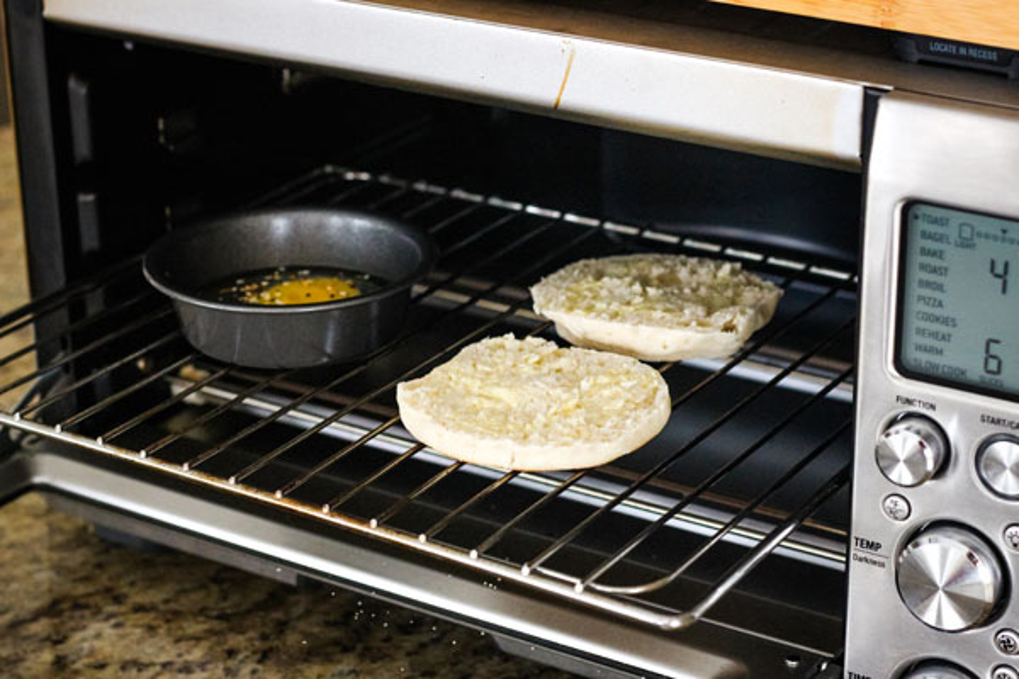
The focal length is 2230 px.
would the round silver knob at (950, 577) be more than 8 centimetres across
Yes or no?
No.

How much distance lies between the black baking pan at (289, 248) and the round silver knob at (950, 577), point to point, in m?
It's about 0.348 metres.

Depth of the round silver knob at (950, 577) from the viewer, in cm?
It's roughly 72.0 centimetres from the lens.

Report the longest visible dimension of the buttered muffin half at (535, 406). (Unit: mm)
Somewhere around 100 millimetres.

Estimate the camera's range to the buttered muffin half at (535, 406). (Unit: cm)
That's 82.9 centimetres.

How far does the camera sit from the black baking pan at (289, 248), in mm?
948 millimetres.

